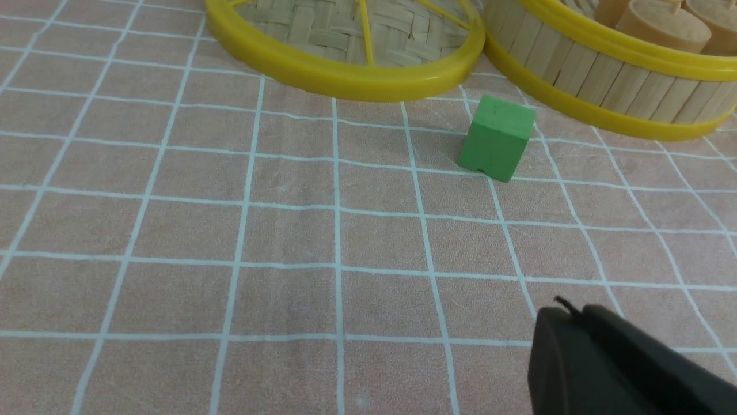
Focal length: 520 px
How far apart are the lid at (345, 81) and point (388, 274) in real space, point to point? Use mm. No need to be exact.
139 millimeters
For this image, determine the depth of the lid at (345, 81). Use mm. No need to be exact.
326 millimeters
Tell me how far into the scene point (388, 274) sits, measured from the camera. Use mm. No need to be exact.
248 millimeters
